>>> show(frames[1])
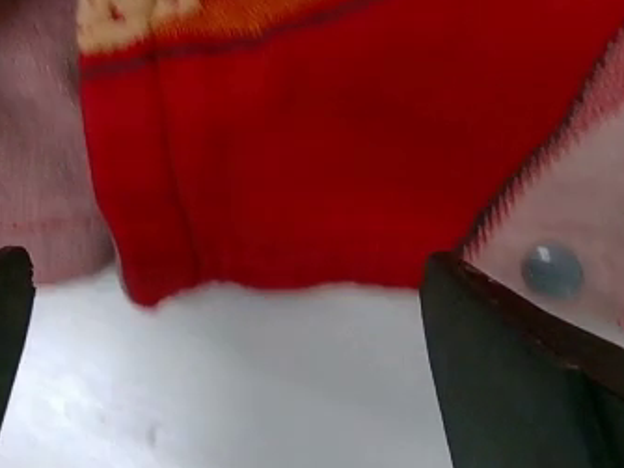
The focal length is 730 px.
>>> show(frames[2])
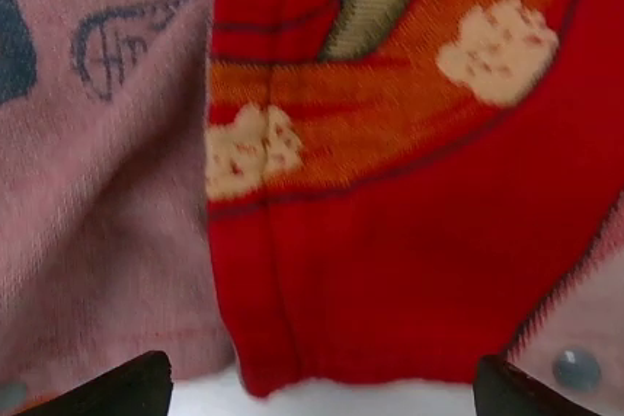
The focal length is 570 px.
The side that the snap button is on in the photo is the right.
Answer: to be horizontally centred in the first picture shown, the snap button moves left.
